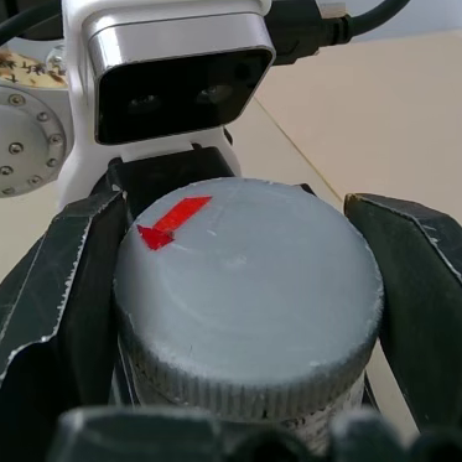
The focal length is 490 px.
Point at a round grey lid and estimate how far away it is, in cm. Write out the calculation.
Position in the image: (249, 301)
Opposite edges: (115, 299), (382, 299)
Apparent span = 382 - 115 = 267 px
Actual span ≈ 4.4 cm
Distance = focal length · actual span / apparent span = 490 · 4.4 / 267 = 8.1 cm
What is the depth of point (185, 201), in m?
0.098
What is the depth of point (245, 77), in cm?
12.2
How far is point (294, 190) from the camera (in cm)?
10.2
